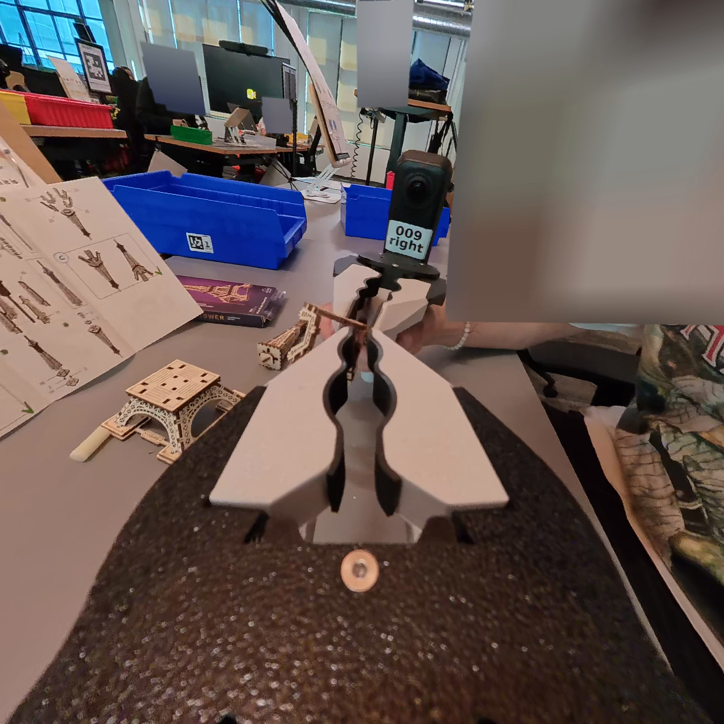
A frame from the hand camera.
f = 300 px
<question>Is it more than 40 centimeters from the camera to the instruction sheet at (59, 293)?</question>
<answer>nope</answer>
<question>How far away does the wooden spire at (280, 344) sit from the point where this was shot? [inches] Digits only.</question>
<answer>12.9</answer>
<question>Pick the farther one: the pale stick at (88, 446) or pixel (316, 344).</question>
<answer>pixel (316, 344)</answer>
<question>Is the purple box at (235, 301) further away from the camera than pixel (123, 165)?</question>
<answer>nope</answer>
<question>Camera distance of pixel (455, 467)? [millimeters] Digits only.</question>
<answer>72</answer>
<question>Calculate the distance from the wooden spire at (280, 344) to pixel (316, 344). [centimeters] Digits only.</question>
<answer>6.8</answer>
